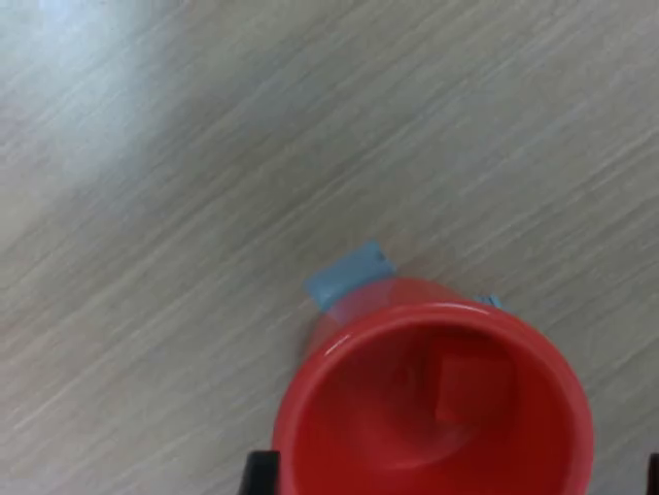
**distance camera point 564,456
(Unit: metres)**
about 0.194 m

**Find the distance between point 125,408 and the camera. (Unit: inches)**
about 10.2 in

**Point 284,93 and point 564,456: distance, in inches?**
about 6.2 in

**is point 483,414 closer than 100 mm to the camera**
no

